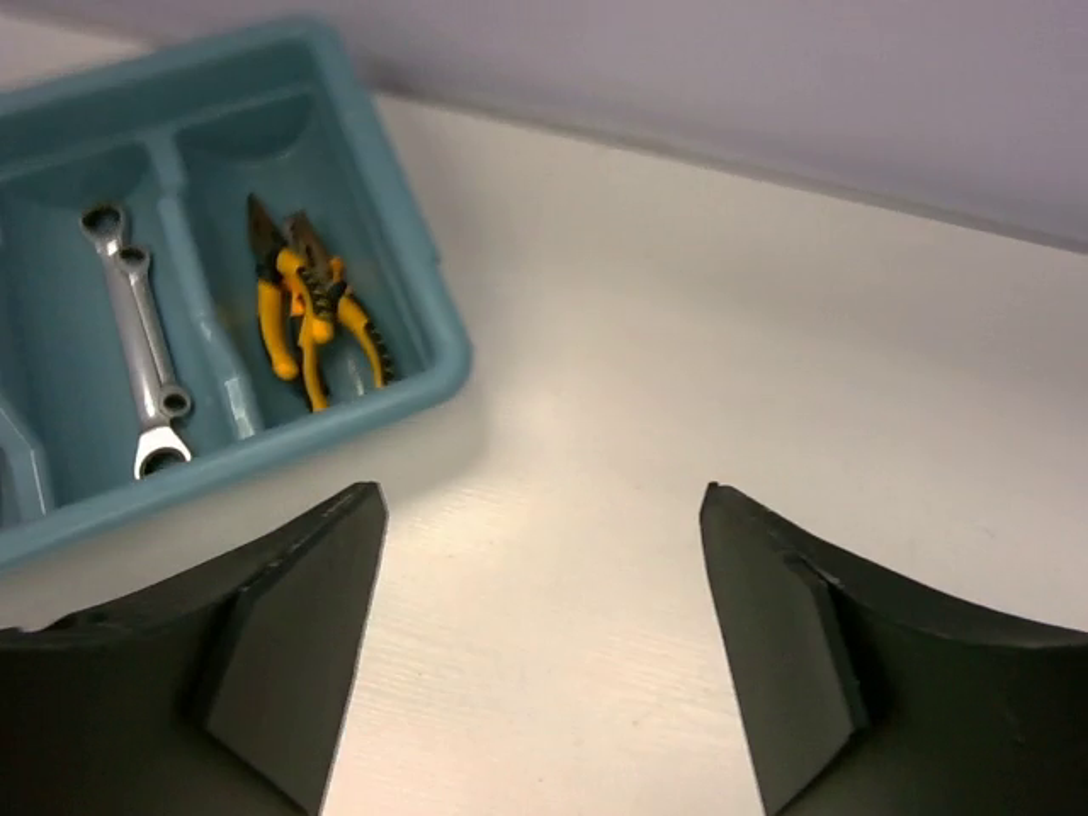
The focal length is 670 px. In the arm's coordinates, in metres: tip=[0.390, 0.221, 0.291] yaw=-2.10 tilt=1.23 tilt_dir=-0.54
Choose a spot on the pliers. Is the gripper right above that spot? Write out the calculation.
Pliers: pixel (303, 315)
Going straight down, the gripper lands at: (526, 608)
Gap right in the image ~ -0.152 m
Gap up in the image ~ 0.185 m
Image right, in the arm's axes = (cos(yaw), sin(yaw)) = (cos(-2.10), sin(-2.10)) = (-0.505, -0.863)
Image up, in the arm's axes = (-sin(yaw), cos(yaw)) = (0.863, -0.505)
Move = gap right * image right + gap up * image up = -0.152 * (-0.505, -0.863) + 0.185 * (0.863, -0.505) = (0.236, 0.038) m
New position = tip + move = (0.390, 0.221) + (0.236, 0.038) = (0.626, 0.259) m
Distance to move = sqrt(0.236**2 + 0.038**2) = 0.239 m
Lined up (within 0.02 m)? 0.239 >= 0.02, so no
